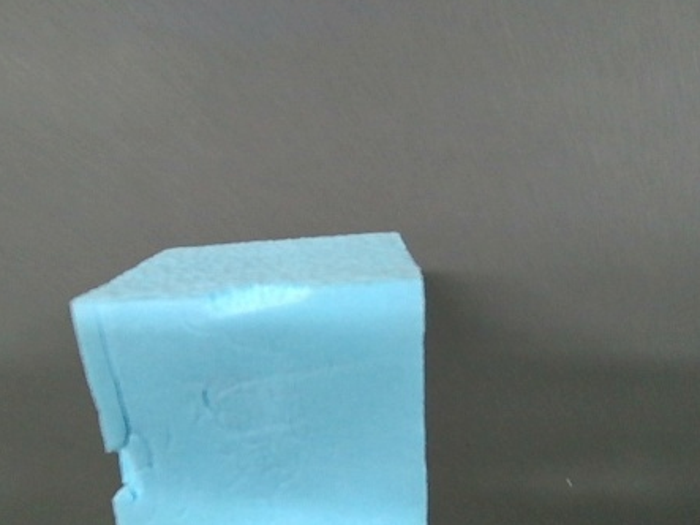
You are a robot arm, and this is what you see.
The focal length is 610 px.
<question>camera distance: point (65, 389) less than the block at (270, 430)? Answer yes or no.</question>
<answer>No.</answer>
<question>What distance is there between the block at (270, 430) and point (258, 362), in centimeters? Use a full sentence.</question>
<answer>The vector from the block at (270, 430) to point (258, 362) has a length of 1.2 cm.</answer>
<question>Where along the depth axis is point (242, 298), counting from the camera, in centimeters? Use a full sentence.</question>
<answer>The z-distance from the camera to point (242, 298) is 9.1 cm.</answer>
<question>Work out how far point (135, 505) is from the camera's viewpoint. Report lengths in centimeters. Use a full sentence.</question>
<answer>The distance from the camera to point (135, 505) is 9.6 cm.</answer>
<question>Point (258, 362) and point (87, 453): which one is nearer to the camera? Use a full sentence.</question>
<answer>Comparing point (258, 362) with point (87, 453), the nearer to the camera is point (258, 362).</answer>
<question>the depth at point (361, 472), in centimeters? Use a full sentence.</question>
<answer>Looking through the camera, point (361, 472) is about 9.8 cm away.</answer>
